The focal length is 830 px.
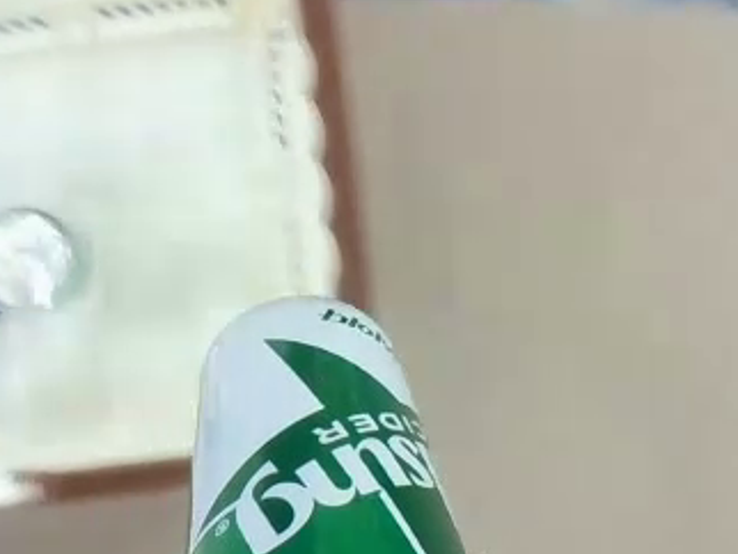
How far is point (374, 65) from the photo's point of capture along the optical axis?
554 millimetres

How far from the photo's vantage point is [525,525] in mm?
572

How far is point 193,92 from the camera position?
0.520m

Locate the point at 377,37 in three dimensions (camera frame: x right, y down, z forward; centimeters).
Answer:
(0.8, -16.4, 55.5)

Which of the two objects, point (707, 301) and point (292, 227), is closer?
point (292, 227)

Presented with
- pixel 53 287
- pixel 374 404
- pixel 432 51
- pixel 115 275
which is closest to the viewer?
pixel 374 404

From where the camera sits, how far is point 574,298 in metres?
0.584

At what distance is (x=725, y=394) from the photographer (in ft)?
2.021

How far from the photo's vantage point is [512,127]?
57.6 cm

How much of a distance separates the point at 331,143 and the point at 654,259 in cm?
35.0

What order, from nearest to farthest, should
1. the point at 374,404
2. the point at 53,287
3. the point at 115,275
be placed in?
the point at 374,404
the point at 53,287
the point at 115,275

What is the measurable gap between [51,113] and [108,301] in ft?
0.419

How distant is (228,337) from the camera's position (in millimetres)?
187

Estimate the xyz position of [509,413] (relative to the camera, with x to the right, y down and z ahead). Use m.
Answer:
(0.099, 0.093, 0.571)

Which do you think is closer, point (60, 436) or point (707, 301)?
point (60, 436)

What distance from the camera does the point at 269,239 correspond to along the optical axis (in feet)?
1.722

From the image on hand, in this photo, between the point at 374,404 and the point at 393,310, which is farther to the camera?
the point at 393,310

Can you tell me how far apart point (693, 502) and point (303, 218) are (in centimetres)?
40.7

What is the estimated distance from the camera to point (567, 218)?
58.4 centimetres

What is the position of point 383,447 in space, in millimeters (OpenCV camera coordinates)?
(3, 29, 141)

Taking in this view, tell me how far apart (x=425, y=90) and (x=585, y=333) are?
204 mm

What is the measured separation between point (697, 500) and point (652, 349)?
0.130 metres

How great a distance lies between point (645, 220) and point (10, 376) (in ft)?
1.503
